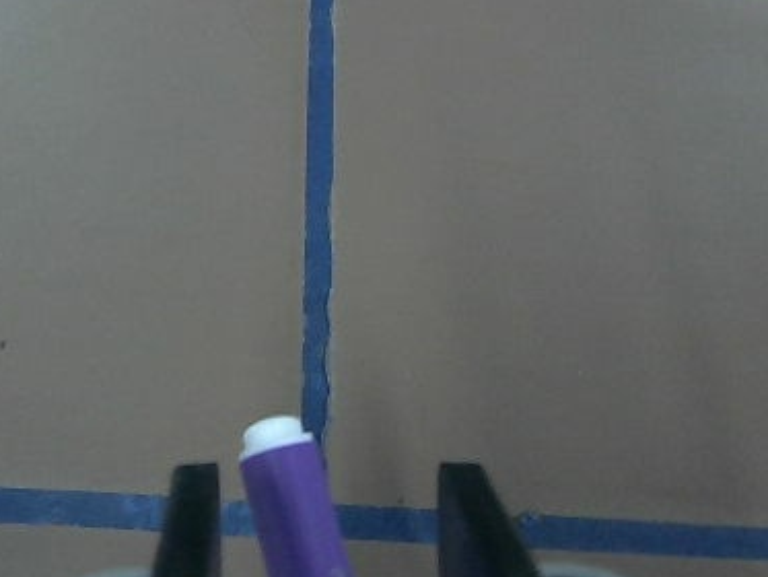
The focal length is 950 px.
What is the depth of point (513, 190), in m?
0.350
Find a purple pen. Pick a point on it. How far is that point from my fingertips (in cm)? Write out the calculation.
Where the fingertips would meet: at (329, 519), depth ≈ 16.0 cm
Purple pen: at (311, 575), depth ≈ 17.1 cm
Forward = object depth - fingertip depth = 17.1 - 16.0 = 1.1 cm
Right of the fingertips ≈ -0.2 cm
Down from the fingertips ≈ 1.4 cm
Total distance = sqrt(forward^2 + right^2 + down^2) = sqrt(1.1^2 + (-0.2)^2 + 1.4^2) = 1.8 cm
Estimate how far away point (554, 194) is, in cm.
35.1
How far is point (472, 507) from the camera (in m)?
0.139
